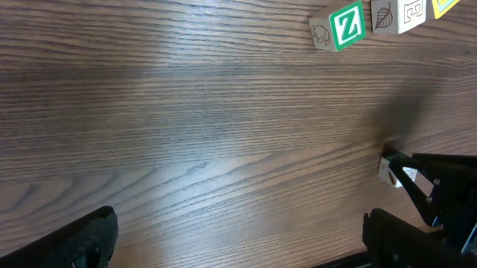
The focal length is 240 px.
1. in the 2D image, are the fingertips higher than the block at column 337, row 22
No.
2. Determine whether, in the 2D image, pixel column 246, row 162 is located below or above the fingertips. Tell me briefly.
Pixel column 246, row 162 appears above the fingertips in the 2D image.
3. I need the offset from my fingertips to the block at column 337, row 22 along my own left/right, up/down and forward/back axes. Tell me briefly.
You'd move 0.077 meters right, 0.068 meters up and 0.137 meters forward.
